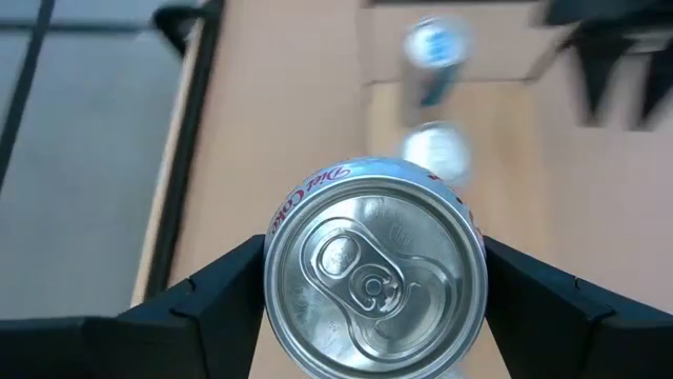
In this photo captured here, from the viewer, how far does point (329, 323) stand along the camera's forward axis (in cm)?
9.1

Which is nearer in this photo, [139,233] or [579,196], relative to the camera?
[579,196]

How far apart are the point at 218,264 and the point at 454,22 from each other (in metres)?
0.54

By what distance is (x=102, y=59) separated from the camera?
5.100ft

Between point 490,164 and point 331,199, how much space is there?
0.37 metres

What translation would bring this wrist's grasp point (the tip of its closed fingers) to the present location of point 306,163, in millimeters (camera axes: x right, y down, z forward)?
(-56, -59, 359)

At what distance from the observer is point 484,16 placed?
19.76 inches

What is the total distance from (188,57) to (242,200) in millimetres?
253

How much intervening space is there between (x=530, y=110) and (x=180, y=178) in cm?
47.4

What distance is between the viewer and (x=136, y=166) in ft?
4.51

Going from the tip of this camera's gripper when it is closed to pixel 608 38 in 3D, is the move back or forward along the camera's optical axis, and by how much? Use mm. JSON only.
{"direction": "forward", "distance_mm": 154}

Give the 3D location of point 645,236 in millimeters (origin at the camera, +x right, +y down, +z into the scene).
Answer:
(374, 54, 412)

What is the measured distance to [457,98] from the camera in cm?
43.7

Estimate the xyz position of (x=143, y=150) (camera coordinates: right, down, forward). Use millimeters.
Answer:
(-810, -175, 1394)

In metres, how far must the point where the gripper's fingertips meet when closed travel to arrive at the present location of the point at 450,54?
0.24

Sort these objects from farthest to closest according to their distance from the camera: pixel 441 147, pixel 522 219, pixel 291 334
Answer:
pixel 522 219, pixel 441 147, pixel 291 334

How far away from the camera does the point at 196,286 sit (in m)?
0.07

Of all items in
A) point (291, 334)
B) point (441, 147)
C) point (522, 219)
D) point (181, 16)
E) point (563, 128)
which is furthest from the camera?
point (181, 16)

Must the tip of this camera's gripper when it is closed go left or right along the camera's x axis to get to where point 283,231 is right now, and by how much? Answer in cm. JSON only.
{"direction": "left", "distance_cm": 2.5}

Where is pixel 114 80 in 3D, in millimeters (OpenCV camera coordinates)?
(-1016, -503, 1515)

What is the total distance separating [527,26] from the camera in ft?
1.61

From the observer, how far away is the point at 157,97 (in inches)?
57.53

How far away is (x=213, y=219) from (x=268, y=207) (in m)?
0.08

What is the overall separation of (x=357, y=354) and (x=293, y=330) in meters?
0.02

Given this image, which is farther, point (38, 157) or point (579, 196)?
point (38, 157)

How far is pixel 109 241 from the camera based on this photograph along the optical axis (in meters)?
1.29

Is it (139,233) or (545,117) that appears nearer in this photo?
(545,117)
